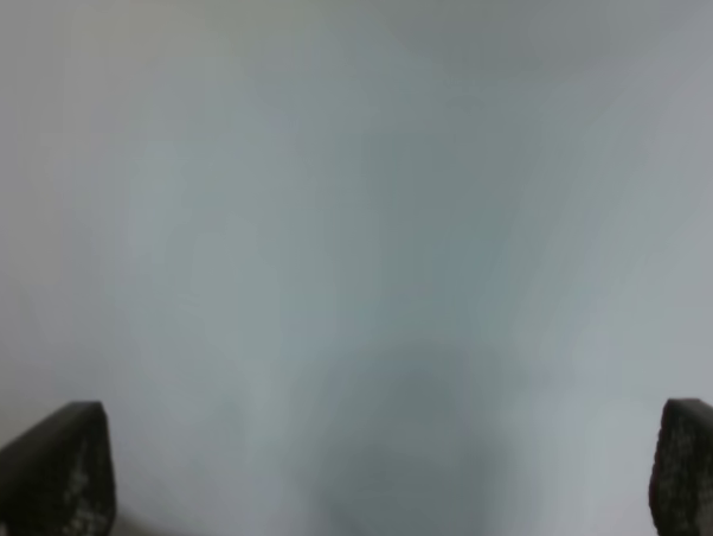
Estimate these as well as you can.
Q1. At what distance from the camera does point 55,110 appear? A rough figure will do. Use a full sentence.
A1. Relative to the camera, point 55,110 sits at a depth of 31 cm.

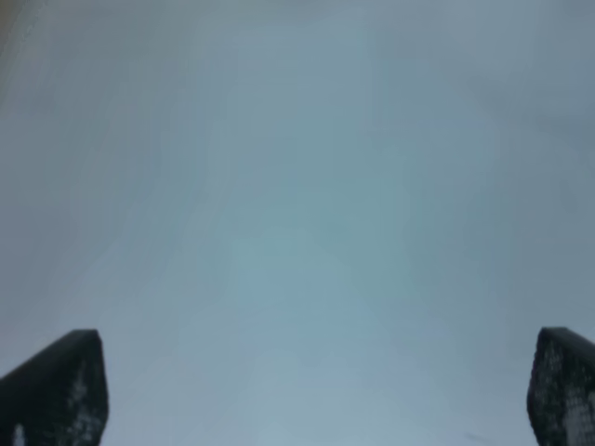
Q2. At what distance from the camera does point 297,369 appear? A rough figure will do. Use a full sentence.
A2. Relative to the camera, point 297,369 sits at a depth of 26 cm.

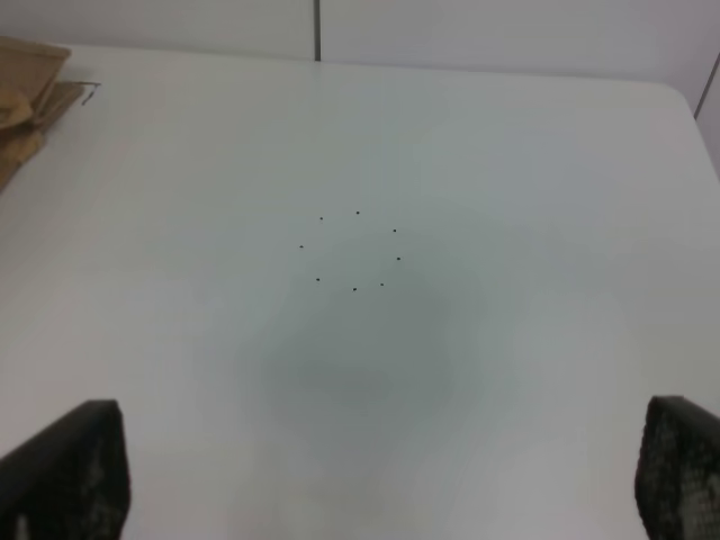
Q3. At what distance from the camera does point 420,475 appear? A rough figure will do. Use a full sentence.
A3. Relative to the camera, point 420,475 sits at a depth of 40 cm.

